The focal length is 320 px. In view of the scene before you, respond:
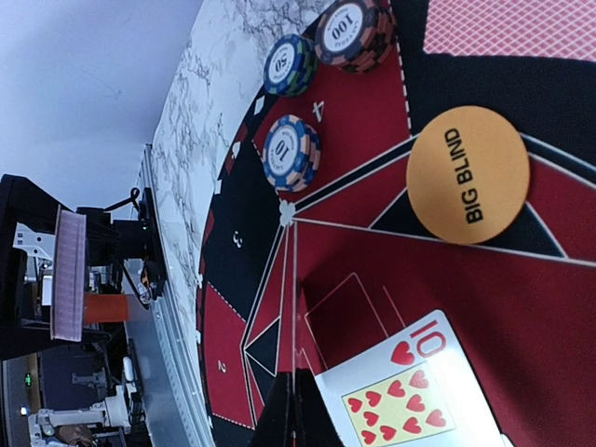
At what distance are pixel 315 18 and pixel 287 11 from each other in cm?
4.0

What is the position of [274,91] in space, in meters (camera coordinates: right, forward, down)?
(-0.010, 0.182, -0.077)

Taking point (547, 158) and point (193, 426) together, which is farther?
point (193, 426)

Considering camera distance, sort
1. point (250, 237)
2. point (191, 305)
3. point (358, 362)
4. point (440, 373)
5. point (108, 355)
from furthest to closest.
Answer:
1. point (108, 355)
2. point (191, 305)
3. point (250, 237)
4. point (358, 362)
5. point (440, 373)

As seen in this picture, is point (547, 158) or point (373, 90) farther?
point (373, 90)

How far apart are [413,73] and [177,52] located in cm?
49.9

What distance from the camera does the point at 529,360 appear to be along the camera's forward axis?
0.077m

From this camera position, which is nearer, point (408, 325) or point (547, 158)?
point (547, 158)

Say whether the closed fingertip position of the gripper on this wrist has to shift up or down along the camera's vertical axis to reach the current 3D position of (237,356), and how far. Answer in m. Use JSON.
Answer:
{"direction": "down", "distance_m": 0.054}

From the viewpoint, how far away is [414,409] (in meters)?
0.110

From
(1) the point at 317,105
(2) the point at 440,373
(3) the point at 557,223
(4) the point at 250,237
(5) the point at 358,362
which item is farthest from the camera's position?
(4) the point at 250,237

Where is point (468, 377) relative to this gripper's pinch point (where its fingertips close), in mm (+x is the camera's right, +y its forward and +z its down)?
(63, 1, 5)

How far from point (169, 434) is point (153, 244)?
0.335 m

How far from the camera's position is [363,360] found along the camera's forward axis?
0.444 feet

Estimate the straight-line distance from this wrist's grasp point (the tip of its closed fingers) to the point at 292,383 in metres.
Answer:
0.009

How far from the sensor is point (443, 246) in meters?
0.109

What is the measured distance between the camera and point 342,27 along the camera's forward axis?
0.131 meters

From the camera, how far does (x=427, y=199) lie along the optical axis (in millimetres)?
112

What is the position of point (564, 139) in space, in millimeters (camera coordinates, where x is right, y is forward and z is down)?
(86, 73, -26)

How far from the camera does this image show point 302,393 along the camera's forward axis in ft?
0.253

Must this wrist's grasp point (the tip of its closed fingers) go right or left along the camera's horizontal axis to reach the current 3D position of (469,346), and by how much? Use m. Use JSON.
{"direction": "right", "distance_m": 0.063}

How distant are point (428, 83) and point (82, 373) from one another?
3.287m

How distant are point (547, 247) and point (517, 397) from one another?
51 millimetres

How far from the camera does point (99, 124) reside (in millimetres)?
534

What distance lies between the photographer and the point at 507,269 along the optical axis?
0.089 m

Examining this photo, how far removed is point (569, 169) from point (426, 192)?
5.4 centimetres

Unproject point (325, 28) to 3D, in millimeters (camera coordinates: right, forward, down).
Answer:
(17, 141, -96)
